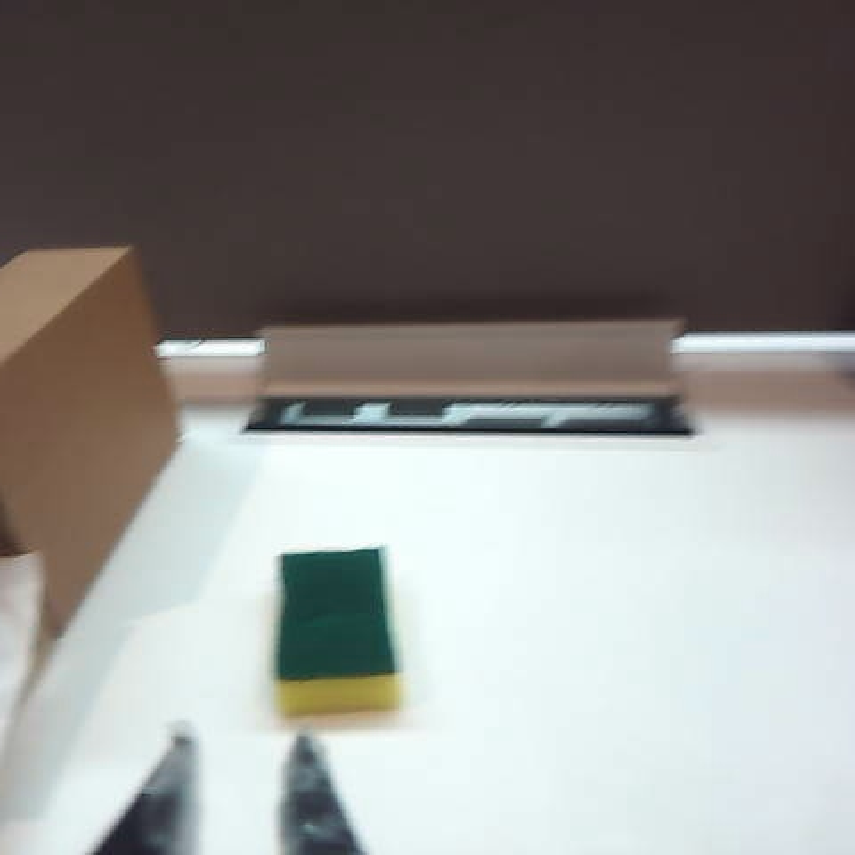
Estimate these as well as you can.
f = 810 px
The gripper's remaining advance to be level with the sponge at (335, 645) is 0.259 meters.
The gap between the jaw tips and the brown cardboard box at (15, 428) is about 0.410 meters.
To bring the tool in line with the sponge at (335, 645), nudge it right.
